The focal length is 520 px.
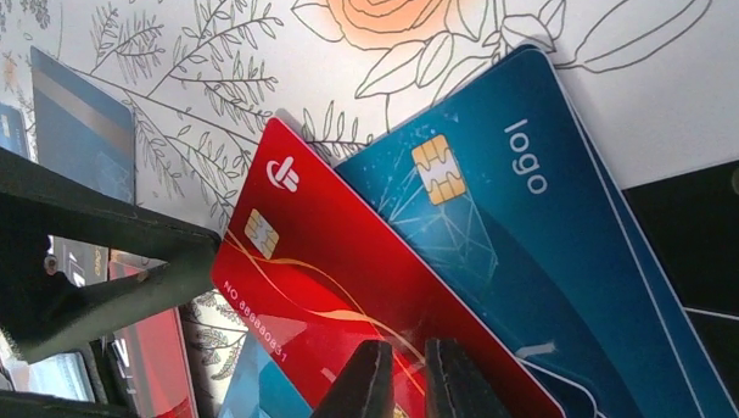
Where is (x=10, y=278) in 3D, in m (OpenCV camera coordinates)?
(-0.099, 0.019, 0.152)

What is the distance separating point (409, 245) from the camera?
0.326 ft

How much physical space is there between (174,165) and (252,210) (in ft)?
0.145

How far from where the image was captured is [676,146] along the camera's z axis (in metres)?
0.065

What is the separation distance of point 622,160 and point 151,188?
147mm

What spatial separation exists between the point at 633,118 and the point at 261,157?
82 millimetres

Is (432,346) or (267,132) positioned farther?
(267,132)

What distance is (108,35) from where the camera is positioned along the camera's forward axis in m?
0.169

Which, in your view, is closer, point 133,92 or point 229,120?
point 229,120

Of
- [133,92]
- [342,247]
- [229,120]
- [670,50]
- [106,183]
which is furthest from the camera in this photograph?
[106,183]

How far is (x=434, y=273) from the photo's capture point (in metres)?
0.096

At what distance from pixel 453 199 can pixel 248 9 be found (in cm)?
6.7

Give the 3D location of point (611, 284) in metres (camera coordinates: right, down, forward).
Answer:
(0.035, 0.011, 0.074)

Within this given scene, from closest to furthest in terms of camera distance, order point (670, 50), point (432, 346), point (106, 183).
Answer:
point (670, 50) → point (432, 346) → point (106, 183)

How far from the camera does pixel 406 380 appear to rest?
0.105 meters

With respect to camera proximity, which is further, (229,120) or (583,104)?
(229,120)

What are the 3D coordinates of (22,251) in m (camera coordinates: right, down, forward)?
(-0.098, 0.012, 0.155)

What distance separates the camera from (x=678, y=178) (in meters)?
0.066

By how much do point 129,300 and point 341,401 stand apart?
0.348 feet

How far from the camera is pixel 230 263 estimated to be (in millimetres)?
139

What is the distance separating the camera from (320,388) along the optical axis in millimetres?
125

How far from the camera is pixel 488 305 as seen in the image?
89 millimetres

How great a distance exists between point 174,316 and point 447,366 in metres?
0.118
